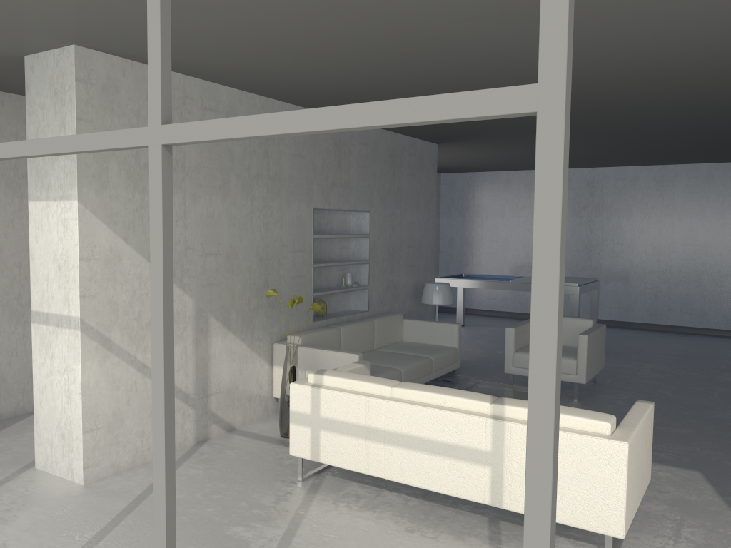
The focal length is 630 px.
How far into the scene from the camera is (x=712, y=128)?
6.06 meters

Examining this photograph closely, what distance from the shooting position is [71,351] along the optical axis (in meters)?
3.66

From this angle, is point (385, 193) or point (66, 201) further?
point (385, 193)

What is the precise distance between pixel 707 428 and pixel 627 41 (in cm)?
314

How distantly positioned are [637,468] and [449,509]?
39.2 inches

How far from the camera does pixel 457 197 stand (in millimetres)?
11185

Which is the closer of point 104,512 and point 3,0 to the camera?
point 3,0

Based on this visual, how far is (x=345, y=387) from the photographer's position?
11.8 feet

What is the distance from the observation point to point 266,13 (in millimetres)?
2950

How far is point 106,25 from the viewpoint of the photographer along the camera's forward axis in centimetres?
315

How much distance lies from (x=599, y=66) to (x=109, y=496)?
3787 millimetres

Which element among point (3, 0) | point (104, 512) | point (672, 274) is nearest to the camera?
point (3, 0)

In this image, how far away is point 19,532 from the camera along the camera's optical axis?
310 centimetres

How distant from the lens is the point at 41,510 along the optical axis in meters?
3.34

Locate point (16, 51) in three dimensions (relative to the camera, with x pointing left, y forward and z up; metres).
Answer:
(2.02, 3.65, 1.28)

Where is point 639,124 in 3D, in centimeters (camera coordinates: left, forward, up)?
(-255, 587, 139)

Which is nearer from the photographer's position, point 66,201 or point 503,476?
point 503,476

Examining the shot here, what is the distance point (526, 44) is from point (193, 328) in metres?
2.76

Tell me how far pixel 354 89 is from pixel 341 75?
0.41 metres

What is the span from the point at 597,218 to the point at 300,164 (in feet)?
20.6

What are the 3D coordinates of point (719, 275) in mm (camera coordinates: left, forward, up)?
(-5087, 9105, -15)

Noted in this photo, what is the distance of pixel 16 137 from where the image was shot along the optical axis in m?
4.87

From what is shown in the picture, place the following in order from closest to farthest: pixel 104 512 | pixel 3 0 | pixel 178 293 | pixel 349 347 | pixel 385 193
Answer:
pixel 3 0
pixel 104 512
pixel 178 293
pixel 349 347
pixel 385 193
